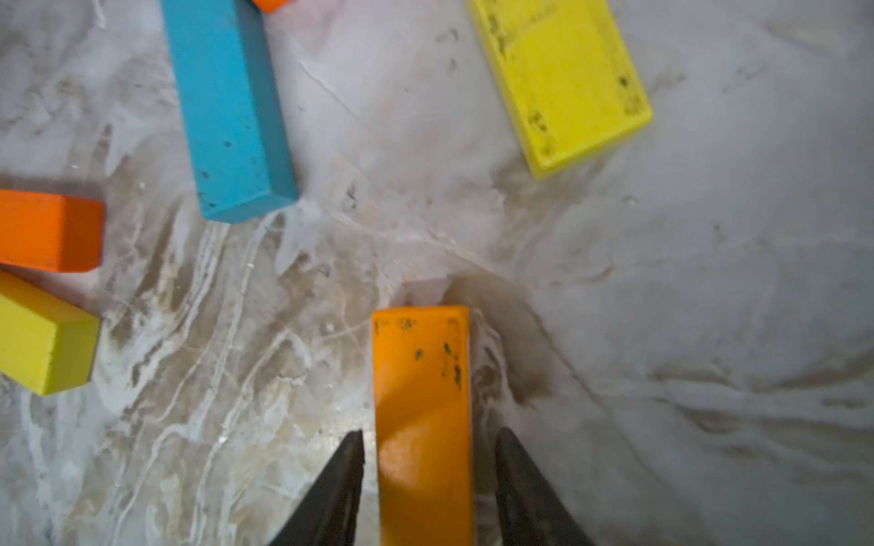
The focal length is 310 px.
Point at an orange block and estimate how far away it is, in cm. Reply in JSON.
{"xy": [421, 378], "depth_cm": 8.3}
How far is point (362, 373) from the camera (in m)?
0.11
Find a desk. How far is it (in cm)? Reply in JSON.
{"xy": [709, 283], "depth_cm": 8.4}
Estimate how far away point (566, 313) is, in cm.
9.2
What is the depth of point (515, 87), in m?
0.08
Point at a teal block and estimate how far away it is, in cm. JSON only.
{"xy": [226, 108], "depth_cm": 10.0}
